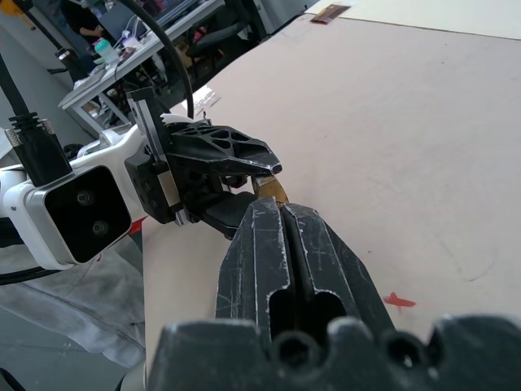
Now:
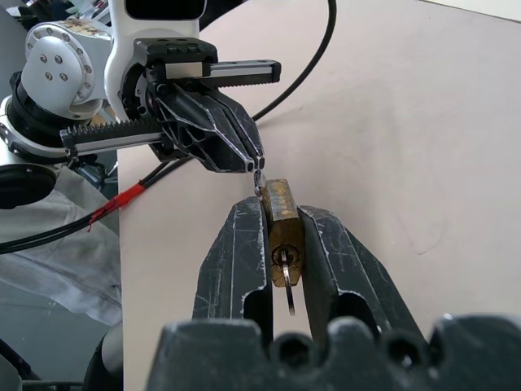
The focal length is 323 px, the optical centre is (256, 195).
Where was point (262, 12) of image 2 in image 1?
[280, 51]
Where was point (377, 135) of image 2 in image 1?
[407, 159]
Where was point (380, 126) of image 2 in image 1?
[410, 150]
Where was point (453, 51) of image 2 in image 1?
[478, 75]
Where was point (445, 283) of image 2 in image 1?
hidden
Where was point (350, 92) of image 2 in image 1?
[374, 119]
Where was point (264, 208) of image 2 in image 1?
on the gripper
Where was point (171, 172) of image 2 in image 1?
hidden
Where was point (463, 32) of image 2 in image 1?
[486, 57]
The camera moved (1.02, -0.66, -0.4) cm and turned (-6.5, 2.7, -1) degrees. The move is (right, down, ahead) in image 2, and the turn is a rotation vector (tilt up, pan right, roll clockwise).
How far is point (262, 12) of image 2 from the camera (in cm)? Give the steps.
Same point in image 1: (280, 51)
Lens distortion: small
Without the rotation = (280, 51) rotated by (6.5, -2.7, 1) degrees = (269, 5)
Disparity in x = 269 - 262 = 7 px, too small to triangulate
Depth ≈ 52.5 cm
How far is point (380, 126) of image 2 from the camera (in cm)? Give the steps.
Same point in image 1: (410, 150)
Lens distortion: small
Without the rotation = (410, 150) rotated by (6.5, -2.7, 1) degrees = (396, 116)
Disparity in x = 396 - 380 = 16 px
Pixels from centre = 396 - 256 = 140 px
Depth = (focal length × move right - pixels from centre × move ahead) / disparity = (323 × 1.02 - 140 × (-0.4)) / 16 = (329.46 - (-56)) / 16 = 385.46 / 16 = 24.1 cm
